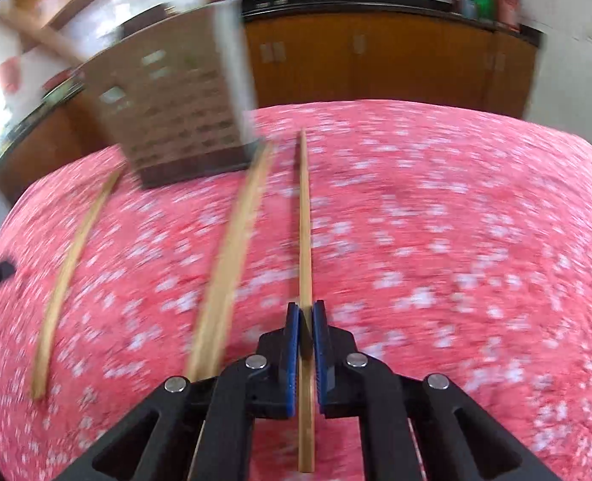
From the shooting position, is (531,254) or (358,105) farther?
(358,105)

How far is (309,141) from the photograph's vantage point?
9.10 inches

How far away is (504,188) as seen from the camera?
16.8 centimetres

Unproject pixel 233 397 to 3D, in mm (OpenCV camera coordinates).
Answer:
(-17, 42, 60)

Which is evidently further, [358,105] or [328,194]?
[358,105]

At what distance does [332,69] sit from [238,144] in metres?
1.18

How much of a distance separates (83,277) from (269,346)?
0.601 ft

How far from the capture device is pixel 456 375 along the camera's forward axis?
0.09 meters

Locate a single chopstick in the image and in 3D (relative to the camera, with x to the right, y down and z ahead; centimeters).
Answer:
(305, 223), at (0.6, -1.0, 16.1)

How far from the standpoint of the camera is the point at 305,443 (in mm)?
86

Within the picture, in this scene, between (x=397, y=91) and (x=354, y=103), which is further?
(x=397, y=91)

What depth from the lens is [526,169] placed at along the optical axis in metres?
0.18

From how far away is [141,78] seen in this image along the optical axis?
140mm

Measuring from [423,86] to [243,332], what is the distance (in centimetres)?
145.7

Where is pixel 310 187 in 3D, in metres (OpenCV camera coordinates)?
(0.011, -0.039, 0.189)

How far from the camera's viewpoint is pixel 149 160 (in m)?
0.20

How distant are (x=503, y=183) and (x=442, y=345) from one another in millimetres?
163

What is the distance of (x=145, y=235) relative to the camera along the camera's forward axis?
18.0cm
